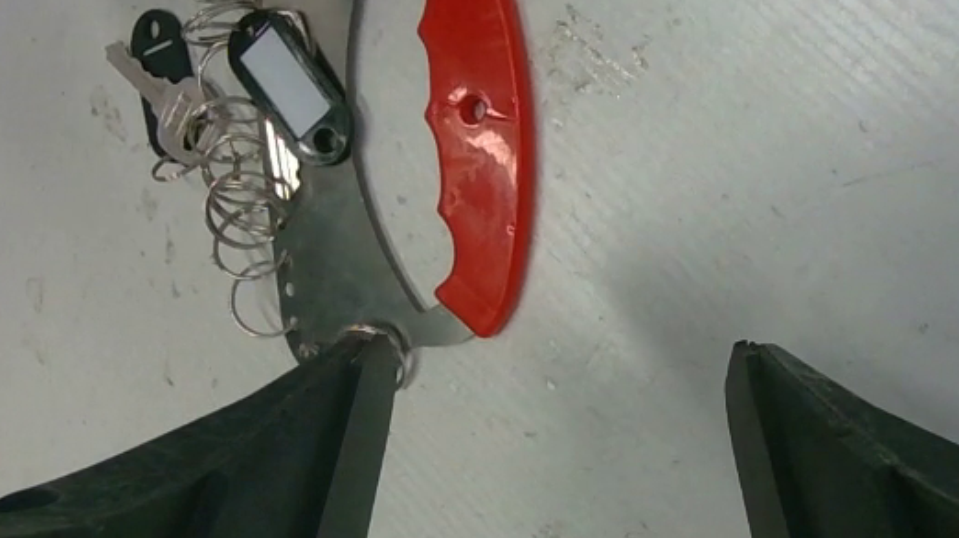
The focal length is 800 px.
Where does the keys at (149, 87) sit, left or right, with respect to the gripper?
Left.

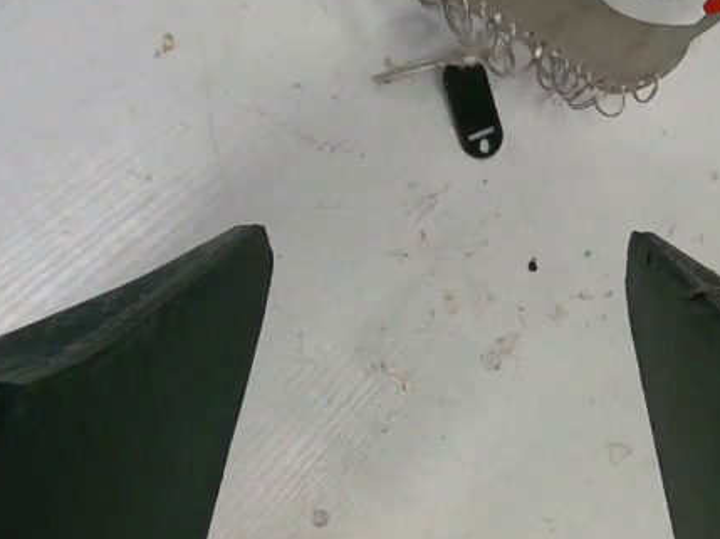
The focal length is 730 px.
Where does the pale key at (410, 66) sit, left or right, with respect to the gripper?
Left.

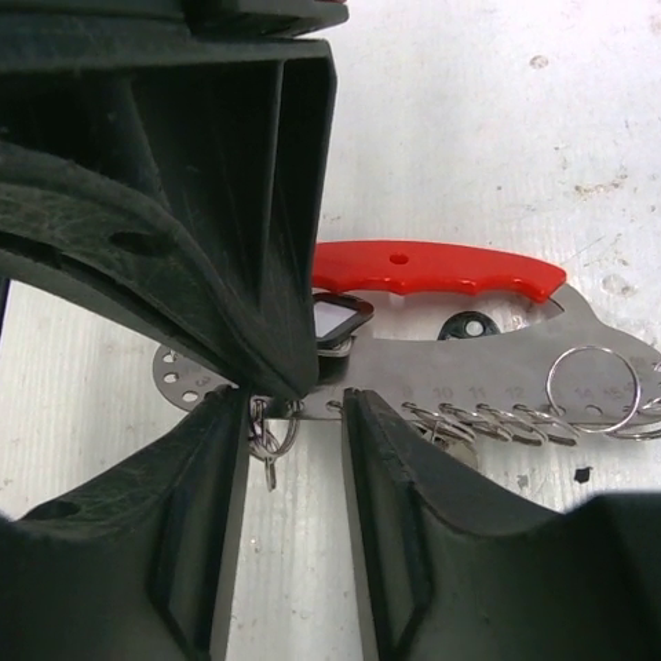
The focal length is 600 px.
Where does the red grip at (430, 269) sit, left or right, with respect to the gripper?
Right.

